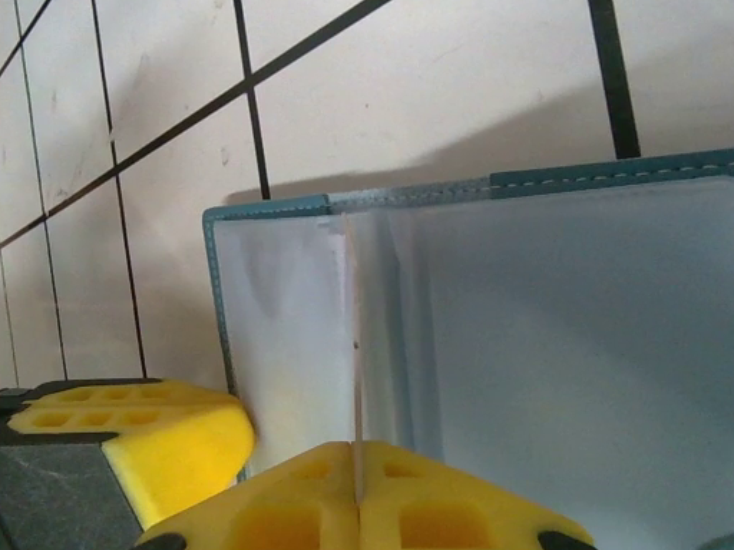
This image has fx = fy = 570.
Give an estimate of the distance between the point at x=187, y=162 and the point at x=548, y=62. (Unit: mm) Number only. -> 132
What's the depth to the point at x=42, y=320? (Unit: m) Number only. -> 0.323
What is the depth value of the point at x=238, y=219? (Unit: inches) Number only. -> 6.5
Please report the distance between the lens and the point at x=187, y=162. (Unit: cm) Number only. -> 19.5
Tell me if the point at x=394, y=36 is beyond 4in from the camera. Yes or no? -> yes
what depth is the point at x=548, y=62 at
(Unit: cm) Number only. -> 10.4
